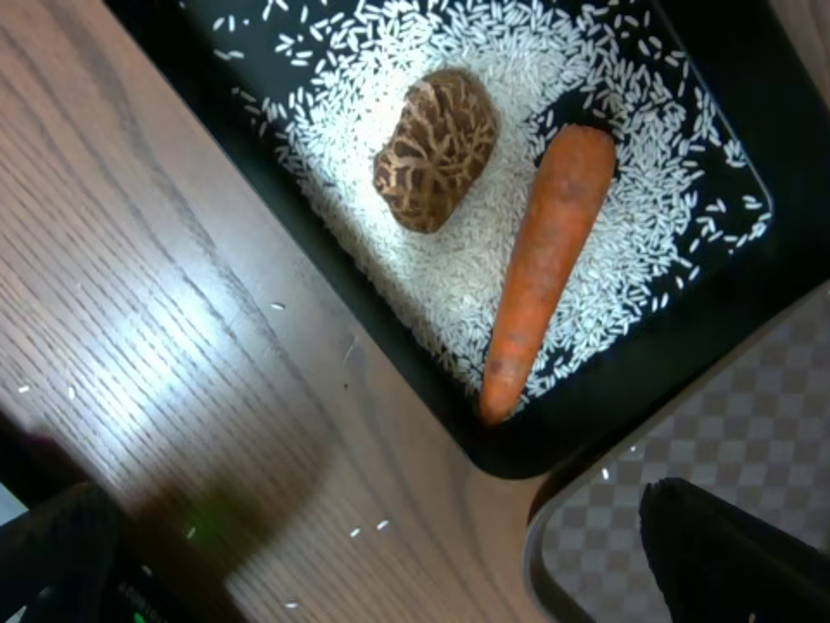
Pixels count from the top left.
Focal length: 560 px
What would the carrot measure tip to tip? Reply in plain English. It's about 0.135 m long.
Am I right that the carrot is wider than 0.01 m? Yes
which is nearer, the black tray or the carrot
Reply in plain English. The closer one is the carrot.
